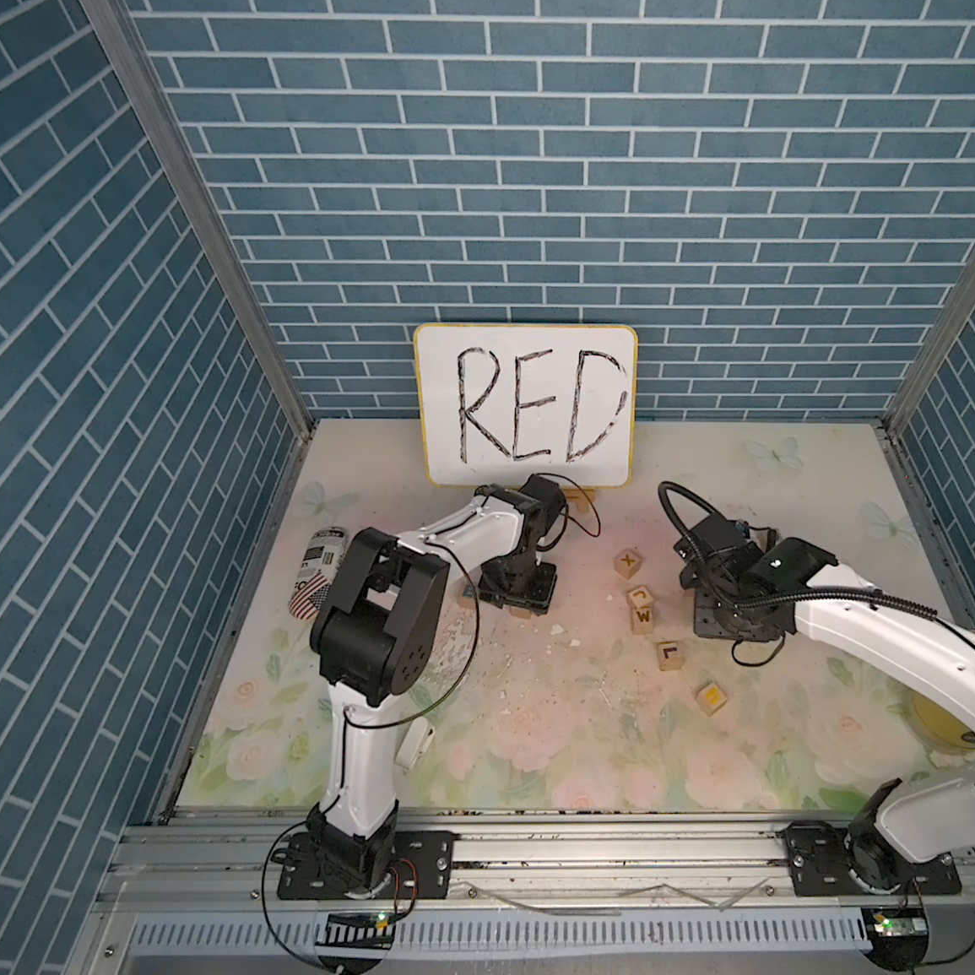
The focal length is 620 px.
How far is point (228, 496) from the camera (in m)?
1.012
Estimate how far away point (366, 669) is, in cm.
53.7
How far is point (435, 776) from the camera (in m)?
0.822
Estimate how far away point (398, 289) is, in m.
1.044
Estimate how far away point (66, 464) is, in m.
0.686
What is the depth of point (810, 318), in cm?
109.0
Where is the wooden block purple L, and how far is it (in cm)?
(670, 655), 90.2 cm
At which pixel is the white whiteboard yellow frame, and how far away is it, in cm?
(503, 406), 101.1 cm
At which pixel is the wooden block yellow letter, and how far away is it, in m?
(712, 696), 0.860 m
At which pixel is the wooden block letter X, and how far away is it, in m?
(626, 563), 0.998 m
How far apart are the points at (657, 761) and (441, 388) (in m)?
0.637
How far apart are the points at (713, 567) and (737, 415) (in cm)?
68.1
